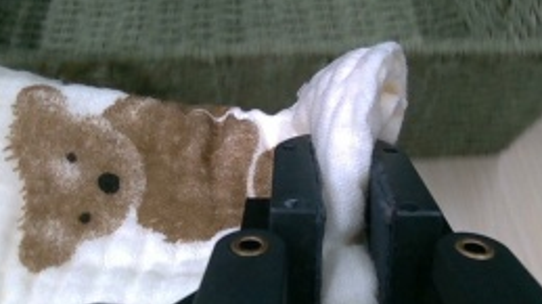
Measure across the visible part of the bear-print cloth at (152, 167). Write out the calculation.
True size ≈ 4.8 cm
Endpoints: (22, 180), (270, 156)
Apparent size = sqrt((270 - 22)^2 + (180 - 156)^2) = 249 px
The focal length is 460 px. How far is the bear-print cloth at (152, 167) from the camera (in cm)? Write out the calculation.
Depth = focal length * true size / apparent size = 460 * 4.8 / 249 = 8.9 cm
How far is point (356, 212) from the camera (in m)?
0.087
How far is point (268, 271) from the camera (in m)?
0.063
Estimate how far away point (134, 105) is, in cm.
8.9
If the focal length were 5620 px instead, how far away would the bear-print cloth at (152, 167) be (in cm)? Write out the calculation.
Depth = focal length * true size / apparent size = 5620 * 4.8 / 249 = 108.3 cm
